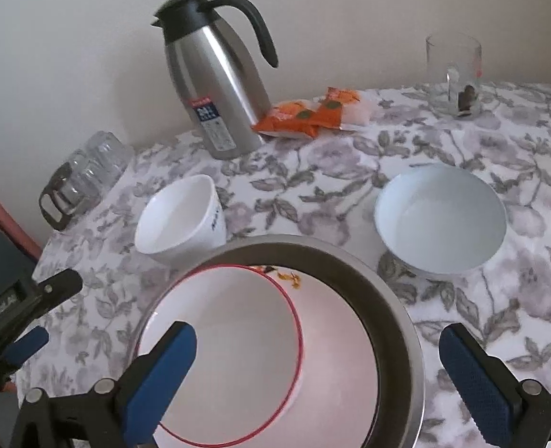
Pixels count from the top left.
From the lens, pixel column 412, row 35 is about 399 mm away.
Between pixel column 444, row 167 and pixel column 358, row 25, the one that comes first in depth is pixel column 444, row 167.
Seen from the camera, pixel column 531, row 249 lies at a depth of 199 mm.
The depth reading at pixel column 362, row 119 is 376 mm.
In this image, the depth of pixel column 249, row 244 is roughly 248 mm.
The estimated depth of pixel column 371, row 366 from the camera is 156 mm.
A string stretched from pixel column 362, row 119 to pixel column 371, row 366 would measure 326 mm.
